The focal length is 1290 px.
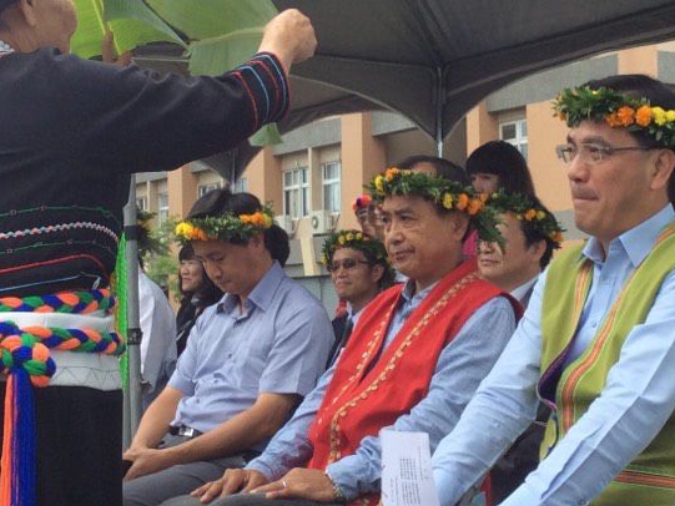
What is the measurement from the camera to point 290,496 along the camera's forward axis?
3.62m

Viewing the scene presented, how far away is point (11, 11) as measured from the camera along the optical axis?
2354 mm

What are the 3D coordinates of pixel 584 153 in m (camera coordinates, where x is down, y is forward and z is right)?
(-0.24, 3.07, 0.60)

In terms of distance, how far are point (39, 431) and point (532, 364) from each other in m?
1.36

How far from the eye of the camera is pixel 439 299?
3.86 metres

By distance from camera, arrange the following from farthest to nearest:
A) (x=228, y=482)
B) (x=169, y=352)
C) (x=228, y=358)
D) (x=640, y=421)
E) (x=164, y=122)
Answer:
(x=169, y=352)
(x=228, y=358)
(x=228, y=482)
(x=640, y=421)
(x=164, y=122)

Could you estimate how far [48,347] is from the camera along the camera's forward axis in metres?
2.17

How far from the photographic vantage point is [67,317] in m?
2.22

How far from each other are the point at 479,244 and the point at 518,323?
117cm

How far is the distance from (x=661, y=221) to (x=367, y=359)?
4.09 feet

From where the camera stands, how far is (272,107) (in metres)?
2.32

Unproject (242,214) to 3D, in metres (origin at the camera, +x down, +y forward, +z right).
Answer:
(-0.15, 5.01, -0.37)

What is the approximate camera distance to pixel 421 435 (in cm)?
276

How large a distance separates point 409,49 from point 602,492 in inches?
231

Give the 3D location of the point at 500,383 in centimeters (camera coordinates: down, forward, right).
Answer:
(32, 317, 41)

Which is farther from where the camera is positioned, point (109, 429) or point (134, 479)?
point (134, 479)

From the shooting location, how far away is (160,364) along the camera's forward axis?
6.49 meters

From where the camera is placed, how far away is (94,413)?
7.41 feet

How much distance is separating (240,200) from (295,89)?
4.23m

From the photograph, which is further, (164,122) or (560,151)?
(560,151)

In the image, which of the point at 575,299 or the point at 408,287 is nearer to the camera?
the point at 575,299

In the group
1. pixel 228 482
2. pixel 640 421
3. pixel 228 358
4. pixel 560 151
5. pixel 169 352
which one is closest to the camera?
pixel 640 421

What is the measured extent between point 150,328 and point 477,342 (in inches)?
117
